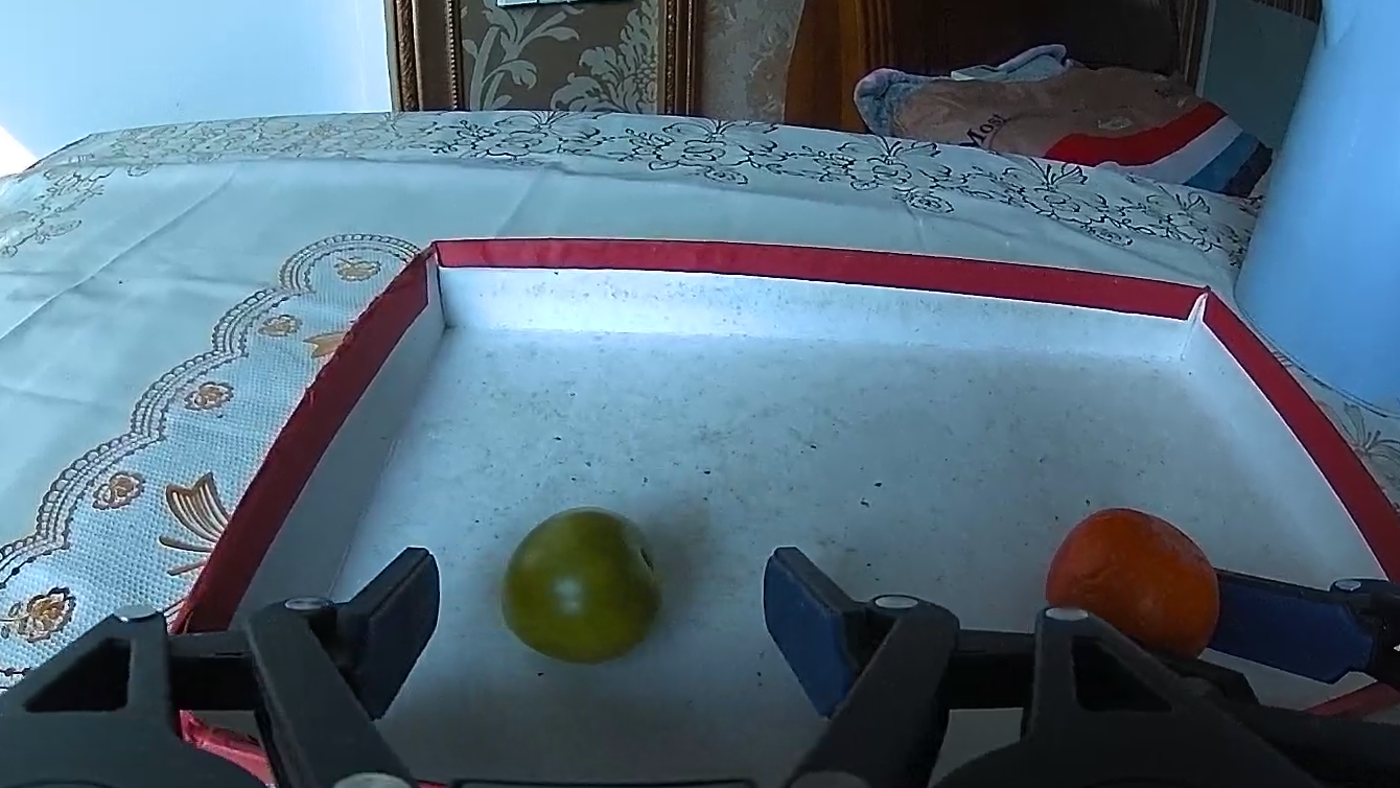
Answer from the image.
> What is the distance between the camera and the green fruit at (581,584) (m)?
0.15
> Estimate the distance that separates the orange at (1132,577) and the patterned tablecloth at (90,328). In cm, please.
38
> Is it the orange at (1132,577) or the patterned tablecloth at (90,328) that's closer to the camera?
orange
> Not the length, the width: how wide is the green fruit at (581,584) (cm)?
3
